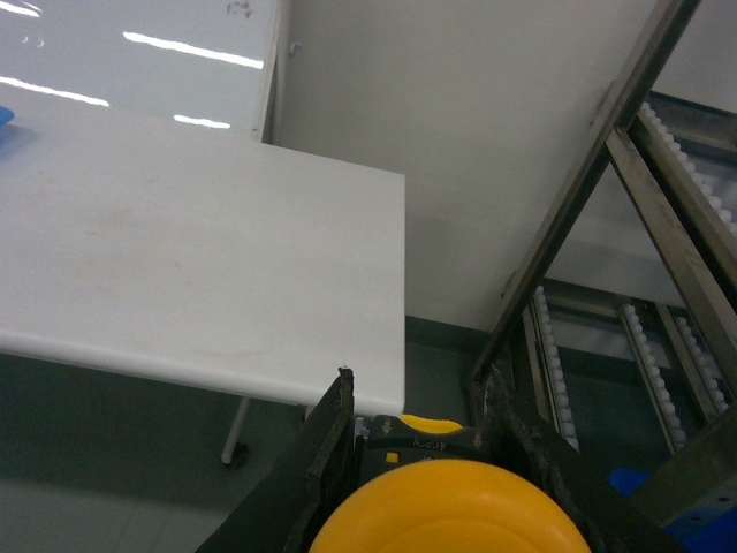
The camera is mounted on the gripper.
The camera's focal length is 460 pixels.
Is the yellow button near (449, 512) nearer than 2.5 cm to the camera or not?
No

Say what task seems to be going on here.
No clear task; the gripper looks empty

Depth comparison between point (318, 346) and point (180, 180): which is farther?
point (180, 180)

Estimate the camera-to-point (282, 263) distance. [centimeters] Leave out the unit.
55.0

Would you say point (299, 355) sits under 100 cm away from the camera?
Yes

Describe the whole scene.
A dark gripper with a rounded yellow-orange part reaches in from the bottom, near the corner of a white table. A metal rack with rows of small white rollers stands on the right, in front of a pale wall. The floor is dark green-grey, and bits of blue show at the left edge and lower right.

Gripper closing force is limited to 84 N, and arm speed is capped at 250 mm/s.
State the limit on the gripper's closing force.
The gripper's closing force is limited to 84 N.

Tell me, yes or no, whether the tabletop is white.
Yes, the tabletop is white.

